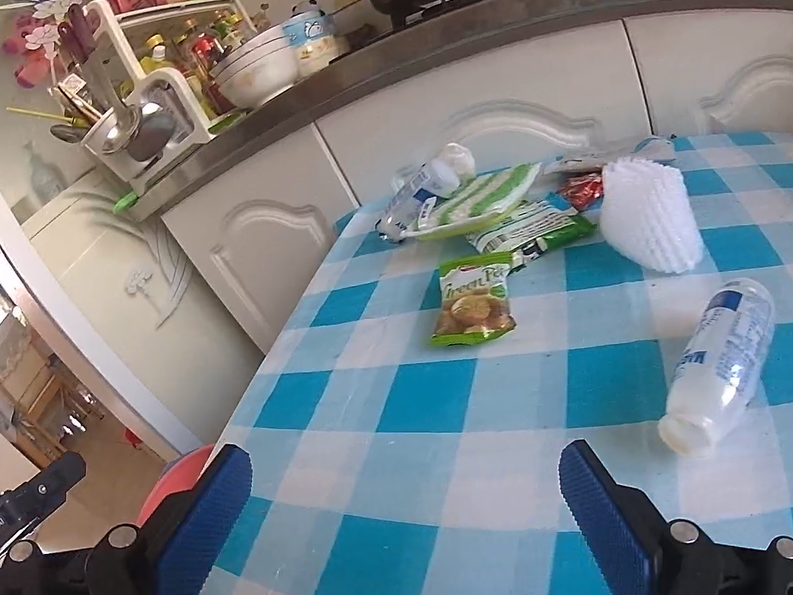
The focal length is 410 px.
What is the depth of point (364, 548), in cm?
19.1
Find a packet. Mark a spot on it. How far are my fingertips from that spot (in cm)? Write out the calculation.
Where the fingertips would meet: at (413, 449), depth ≈ 12.9 cm
Packet: at (475, 304), depth ≈ 27.2 cm
Forward = object depth - fingertip depth = 27.2 - 12.9 = 14.3 cm
Right of the fingertips ≈ 4.2 cm
Down from the fingertips ≈ -5.7 cm
Total distance = √(forward² + right² + down²) = √(14.3² + 4.2² + (-5.7)²) = 16.0 cm
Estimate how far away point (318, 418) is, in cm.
27.9
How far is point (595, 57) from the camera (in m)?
0.354
